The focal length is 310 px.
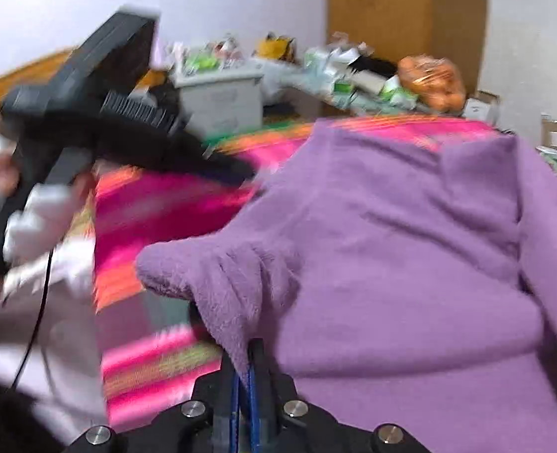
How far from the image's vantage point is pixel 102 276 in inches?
6.99

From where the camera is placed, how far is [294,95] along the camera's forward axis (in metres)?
1.686

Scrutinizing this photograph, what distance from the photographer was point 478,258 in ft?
0.573

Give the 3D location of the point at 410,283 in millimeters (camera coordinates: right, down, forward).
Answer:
(74, 30, 159)

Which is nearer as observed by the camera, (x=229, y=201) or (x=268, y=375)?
(x=268, y=375)

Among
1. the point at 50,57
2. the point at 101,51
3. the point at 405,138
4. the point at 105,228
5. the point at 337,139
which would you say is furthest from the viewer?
the point at 50,57

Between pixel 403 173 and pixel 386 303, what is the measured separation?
5.75 inches

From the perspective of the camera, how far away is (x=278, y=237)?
0.600 feet

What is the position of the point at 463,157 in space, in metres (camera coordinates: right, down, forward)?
(0.175, -0.070, 0.247)

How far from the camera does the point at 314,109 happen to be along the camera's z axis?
1938mm

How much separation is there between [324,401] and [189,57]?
1.510 m

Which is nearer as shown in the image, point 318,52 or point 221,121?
point 318,52

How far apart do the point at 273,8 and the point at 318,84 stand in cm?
83.1

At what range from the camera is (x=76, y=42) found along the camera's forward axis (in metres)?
1.118

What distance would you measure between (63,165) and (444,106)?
3.951ft

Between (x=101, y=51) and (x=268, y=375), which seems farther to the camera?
(x=101, y=51)

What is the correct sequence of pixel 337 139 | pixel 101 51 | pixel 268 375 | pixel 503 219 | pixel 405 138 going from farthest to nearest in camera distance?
1. pixel 405 138
2. pixel 337 139
3. pixel 503 219
4. pixel 101 51
5. pixel 268 375

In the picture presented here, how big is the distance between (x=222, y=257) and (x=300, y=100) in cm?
180.3

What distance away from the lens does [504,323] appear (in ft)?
0.433

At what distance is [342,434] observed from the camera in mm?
64

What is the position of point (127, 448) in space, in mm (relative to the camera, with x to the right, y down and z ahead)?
(-38, 57, 57)

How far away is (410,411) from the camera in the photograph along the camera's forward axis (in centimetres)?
10.7

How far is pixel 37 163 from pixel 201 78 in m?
1.147
